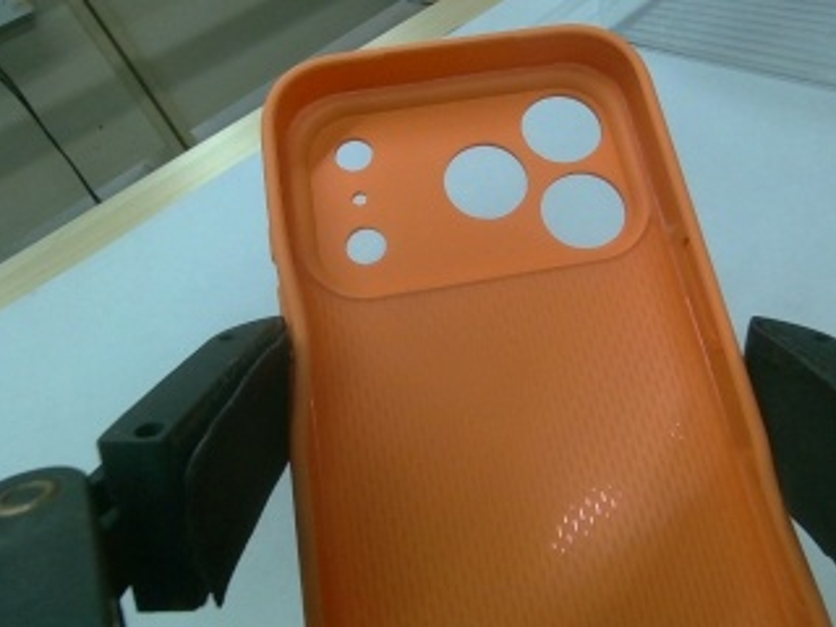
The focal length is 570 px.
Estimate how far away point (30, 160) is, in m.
1.150
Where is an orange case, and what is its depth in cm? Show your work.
Position in the image: (534, 479)
Opposite edges: (295, 361), (727, 321)
Size in pixels = √((727 − 295)² + (361 − 321)²) = 434 px
Real size ≈ 6.6 cm
Distance = focal length × real size / size in pixels = 570 × 6.6 / 434 = 8.7 cm
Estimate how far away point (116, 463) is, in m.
0.059
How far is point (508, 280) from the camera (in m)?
0.095
